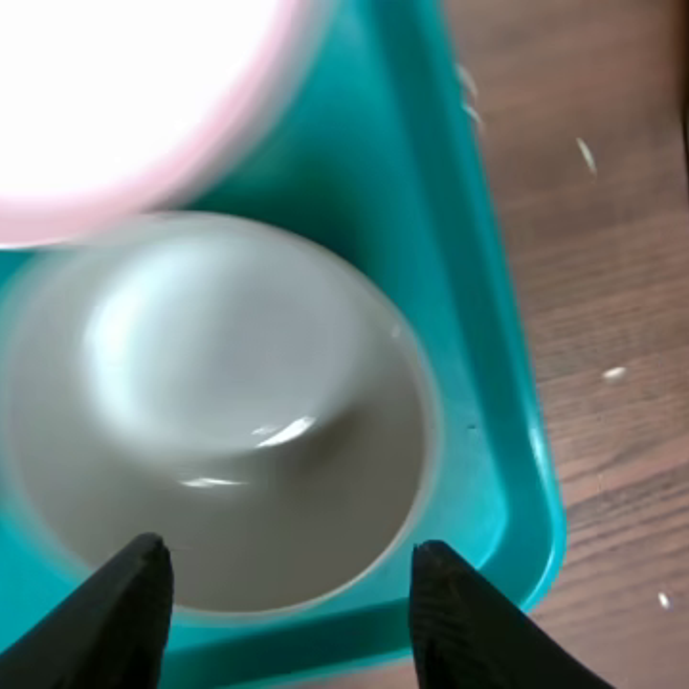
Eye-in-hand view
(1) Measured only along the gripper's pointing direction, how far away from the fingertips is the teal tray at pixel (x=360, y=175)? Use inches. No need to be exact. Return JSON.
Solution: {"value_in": 4}
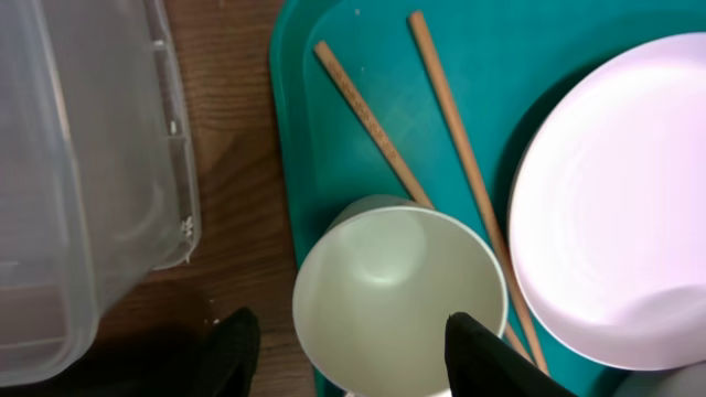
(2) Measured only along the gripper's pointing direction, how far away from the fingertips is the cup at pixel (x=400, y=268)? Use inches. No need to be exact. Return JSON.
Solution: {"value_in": 4}
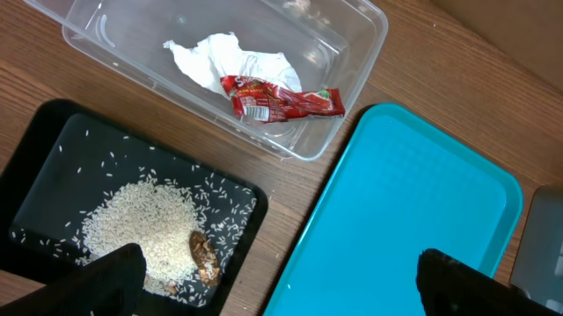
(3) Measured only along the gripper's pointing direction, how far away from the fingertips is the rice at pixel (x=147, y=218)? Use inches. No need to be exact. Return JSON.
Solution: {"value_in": 8}
